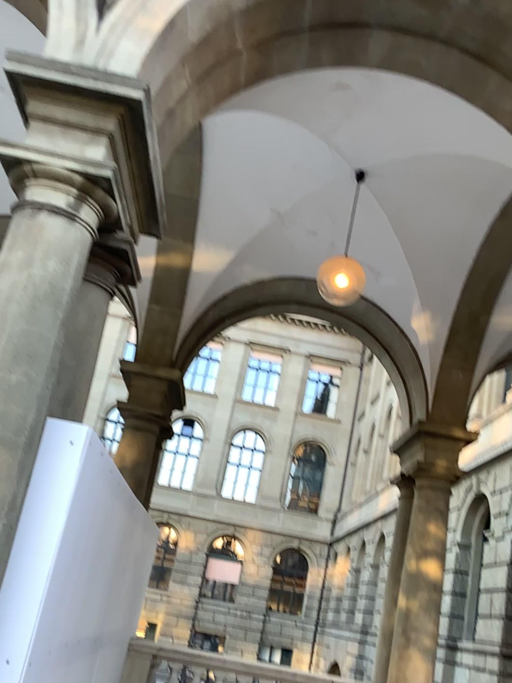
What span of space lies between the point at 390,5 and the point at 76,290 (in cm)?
236

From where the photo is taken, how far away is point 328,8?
4347 mm

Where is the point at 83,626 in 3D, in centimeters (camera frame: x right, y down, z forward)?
(-102, 168, 448)

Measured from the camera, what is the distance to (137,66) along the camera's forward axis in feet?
11.8

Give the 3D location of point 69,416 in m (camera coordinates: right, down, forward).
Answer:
(-0.91, 0.37, 3.77)

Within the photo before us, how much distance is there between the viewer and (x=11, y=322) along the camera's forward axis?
3.16 meters

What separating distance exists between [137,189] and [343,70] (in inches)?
70.7

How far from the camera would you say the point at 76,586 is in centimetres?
395

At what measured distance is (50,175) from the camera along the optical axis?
3.37m

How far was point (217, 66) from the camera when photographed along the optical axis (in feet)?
14.4

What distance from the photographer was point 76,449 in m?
3.46

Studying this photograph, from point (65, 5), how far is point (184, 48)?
59 centimetres

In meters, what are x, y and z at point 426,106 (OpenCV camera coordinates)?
(1.10, -1.51, 4.99)

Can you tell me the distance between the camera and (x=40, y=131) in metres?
3.43

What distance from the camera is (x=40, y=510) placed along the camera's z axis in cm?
320
